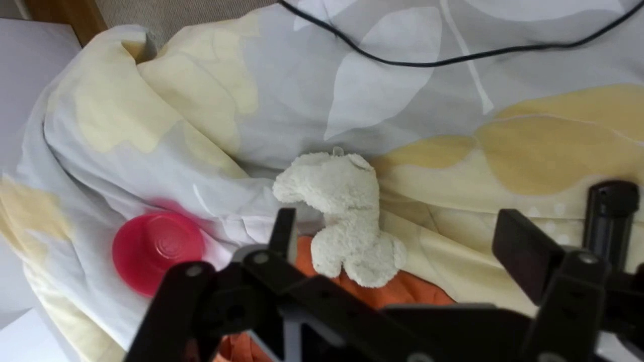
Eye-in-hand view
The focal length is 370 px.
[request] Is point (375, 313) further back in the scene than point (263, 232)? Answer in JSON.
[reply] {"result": false}
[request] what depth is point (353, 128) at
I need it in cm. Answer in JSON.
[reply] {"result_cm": 43.4}
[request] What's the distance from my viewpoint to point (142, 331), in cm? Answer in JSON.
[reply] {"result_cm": 8.4}
